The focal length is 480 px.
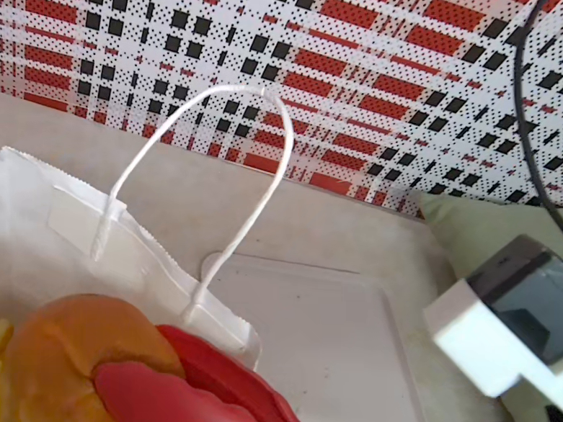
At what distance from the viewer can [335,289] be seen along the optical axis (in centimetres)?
70.6

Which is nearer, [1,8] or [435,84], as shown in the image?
[1,8]

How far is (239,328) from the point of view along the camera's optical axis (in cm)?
28.5

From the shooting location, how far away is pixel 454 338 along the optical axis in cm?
18.7

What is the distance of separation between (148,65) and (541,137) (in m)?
0.559

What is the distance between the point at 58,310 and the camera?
0.210 meters

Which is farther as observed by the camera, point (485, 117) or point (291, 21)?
point (485, 117)

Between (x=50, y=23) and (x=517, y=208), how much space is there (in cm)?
67.6

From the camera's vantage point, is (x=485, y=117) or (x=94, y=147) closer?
(x=94, y=147)

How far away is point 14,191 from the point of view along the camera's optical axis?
0.943 ft

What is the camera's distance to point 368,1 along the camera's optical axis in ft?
2.163

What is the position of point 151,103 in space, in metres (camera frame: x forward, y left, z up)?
(0.728, 0.197, 0.152)

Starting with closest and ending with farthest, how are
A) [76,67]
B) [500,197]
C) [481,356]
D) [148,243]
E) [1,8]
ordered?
1. [481,356]
2. [148,243]
3. [1,8]
4. [76,67]
5. [500,197]

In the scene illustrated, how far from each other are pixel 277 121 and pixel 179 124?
0.483 feet

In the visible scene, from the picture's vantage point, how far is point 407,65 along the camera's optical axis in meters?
0.730

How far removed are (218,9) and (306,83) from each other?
16.1 cm

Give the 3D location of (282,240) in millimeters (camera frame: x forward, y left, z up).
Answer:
(723, 3, -41)

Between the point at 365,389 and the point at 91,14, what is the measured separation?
56.2 cm

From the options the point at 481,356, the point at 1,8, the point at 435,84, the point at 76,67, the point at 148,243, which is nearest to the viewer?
the point at 481,356

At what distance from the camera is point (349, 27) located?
683mm

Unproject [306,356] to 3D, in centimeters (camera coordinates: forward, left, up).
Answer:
(61.3, -2.7, -16.7)

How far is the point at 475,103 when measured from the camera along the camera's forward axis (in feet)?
2.566

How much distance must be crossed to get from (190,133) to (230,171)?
86 millimetres
